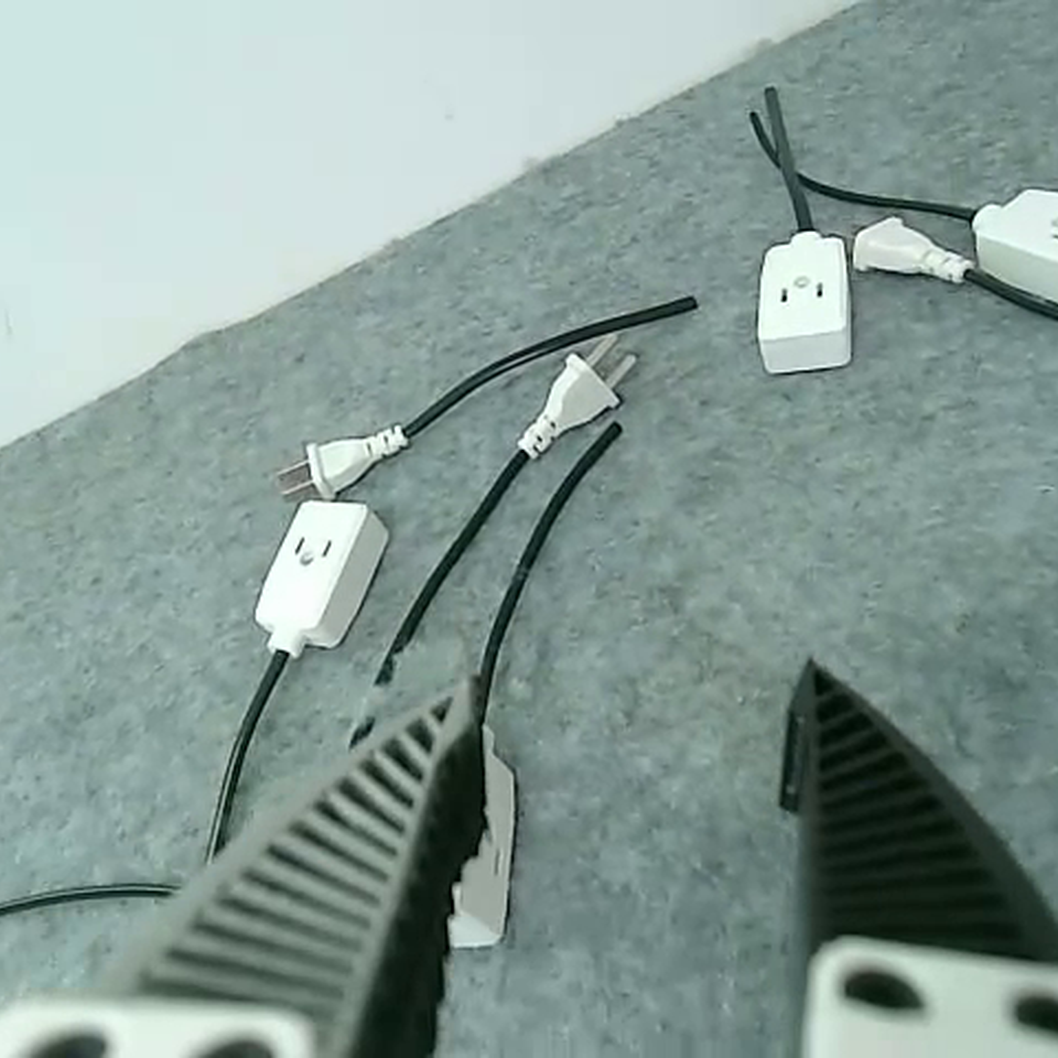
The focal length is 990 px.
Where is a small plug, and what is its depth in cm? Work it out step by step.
Position in the image: (887, 247)
Endpoints: (856, 241), (961, 255)
Size in pixels = √((961 - 856)² + (255 - 241)²) = 106 px
Real size ≈ 3.6 cm
Depth = focal length · real size / size in pixels = 990 · 3.6 / 106 = 33.6 cm
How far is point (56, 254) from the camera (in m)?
0.44
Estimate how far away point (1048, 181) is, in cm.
36.6
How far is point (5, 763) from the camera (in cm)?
36.0
